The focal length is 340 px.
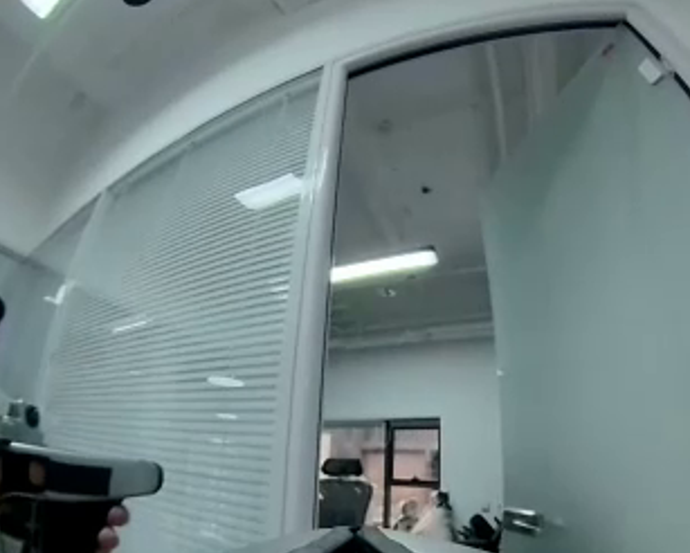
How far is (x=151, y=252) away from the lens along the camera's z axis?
0.997 meters

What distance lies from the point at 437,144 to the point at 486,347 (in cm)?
272.3

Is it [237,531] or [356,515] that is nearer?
[237,531]

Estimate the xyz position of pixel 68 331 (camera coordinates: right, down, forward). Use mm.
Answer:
(-1044, 156, 1067)

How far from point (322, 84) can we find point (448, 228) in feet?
8.994

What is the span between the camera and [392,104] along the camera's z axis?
8.118ft

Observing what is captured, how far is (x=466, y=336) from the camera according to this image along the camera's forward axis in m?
4.345

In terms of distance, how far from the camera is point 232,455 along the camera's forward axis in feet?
1.765

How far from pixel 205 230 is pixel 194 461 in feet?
1.966

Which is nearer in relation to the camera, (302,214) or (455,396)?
(302,214)

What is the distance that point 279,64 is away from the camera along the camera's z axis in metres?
1.271

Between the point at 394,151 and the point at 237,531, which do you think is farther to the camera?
the point at 394,151

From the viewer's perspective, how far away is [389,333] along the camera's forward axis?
186.35 inches

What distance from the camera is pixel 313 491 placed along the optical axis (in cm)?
47.8

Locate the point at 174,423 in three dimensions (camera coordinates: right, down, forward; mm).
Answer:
(-372, 302, 634)

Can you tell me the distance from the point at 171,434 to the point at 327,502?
2.158 meters

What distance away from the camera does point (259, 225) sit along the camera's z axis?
80.7cm
